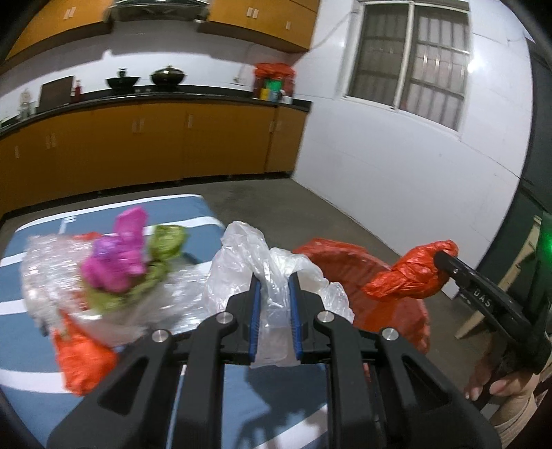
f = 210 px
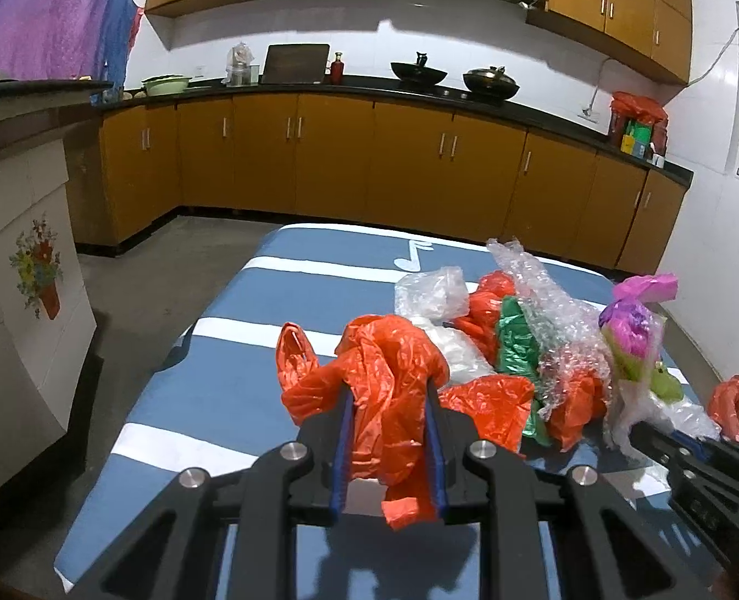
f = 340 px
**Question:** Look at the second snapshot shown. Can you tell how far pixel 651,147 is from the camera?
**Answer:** 4.7 ft.

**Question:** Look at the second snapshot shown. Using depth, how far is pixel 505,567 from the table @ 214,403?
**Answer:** 0.7 ft.

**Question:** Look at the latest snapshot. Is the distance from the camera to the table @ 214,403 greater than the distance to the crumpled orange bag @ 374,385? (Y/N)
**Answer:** Y.

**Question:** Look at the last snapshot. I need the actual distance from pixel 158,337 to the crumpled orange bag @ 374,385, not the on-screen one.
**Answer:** 3.7 ft.

